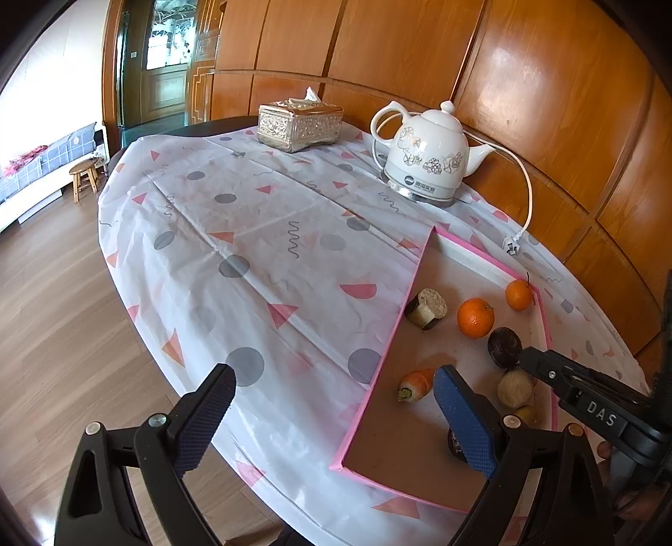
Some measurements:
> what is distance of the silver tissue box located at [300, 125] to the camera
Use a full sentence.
Looking through the camera, the silver tissue box located at [300, 125] is about 44.4 centimeters away.
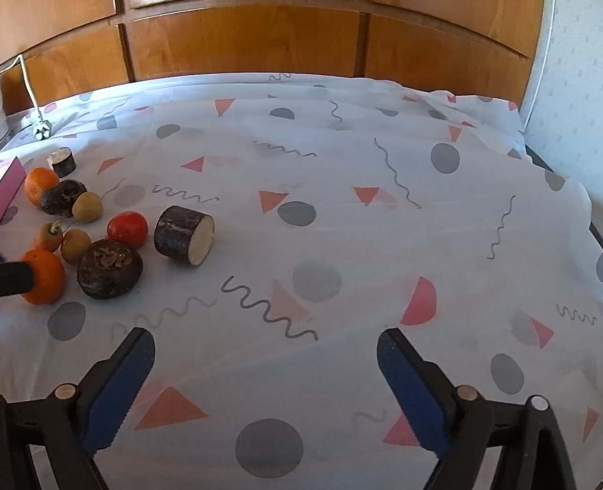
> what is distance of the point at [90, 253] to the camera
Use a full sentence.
Looking through the camera, the point at [90, 253] is about 15.5 centimeters away.
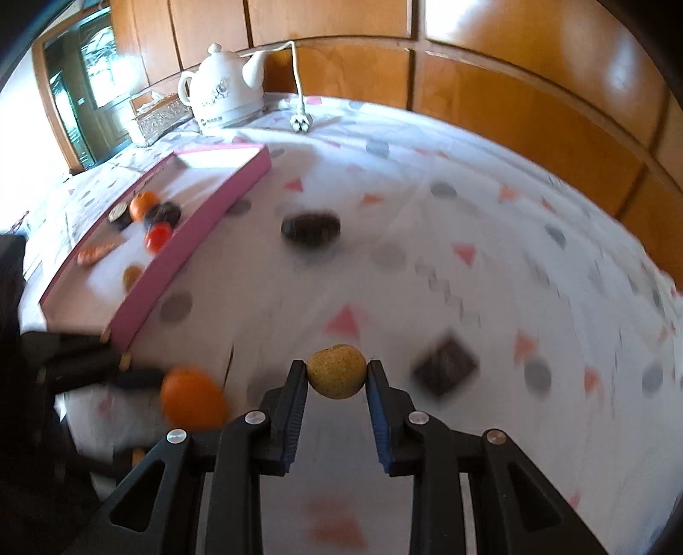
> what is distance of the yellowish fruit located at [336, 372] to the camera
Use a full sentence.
Looking through the camera, the yellowish fruit located at [336, 372] is about 10.6 centimeters away.
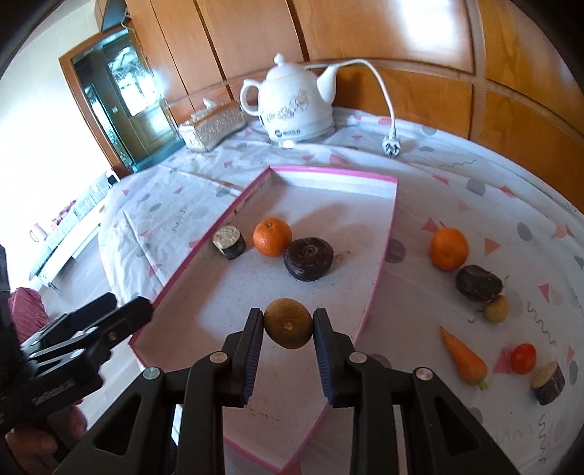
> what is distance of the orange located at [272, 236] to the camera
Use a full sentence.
Looking through the camera, the orange located at [272, 236] is about 21.4 centimeters away.
